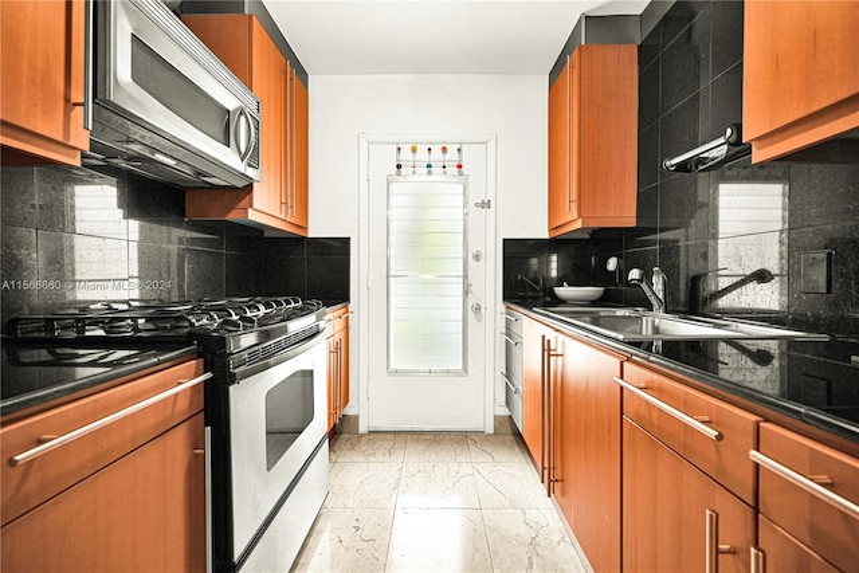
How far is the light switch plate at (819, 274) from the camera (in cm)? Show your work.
Opposite edges: (816, 250), (816, 294)
Real span ≈ 12.6 cm
Apparent span = 294 − 250 = 44 px
Focal length ≈ 500 px
Depth = focal length × real span ÷ apparent span = 500 × 12.6 ÷ 44 = 143.2 cm
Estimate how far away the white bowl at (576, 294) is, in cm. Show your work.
Opposite edges: (552, 290), (604, 292)
Real span ≈ 31.6 cm
Apparent span = √((604 − 552)² + (292 − 290)²) = 52 px
Depth = focal length × real span ÷ apparent span = 500 × 31.6 ÷ 52 = 303.8 cm
